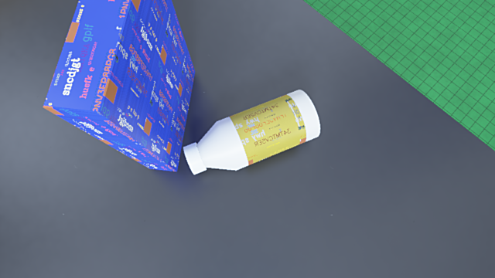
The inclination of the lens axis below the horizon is 74°.
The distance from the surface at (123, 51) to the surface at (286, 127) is 16.1 cm.
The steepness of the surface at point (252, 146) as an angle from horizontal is 37°.
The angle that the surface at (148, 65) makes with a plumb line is 0°.
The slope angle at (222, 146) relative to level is 30°.
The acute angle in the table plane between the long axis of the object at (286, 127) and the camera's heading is 66°.
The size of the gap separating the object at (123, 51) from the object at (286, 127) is 1.0 cm.
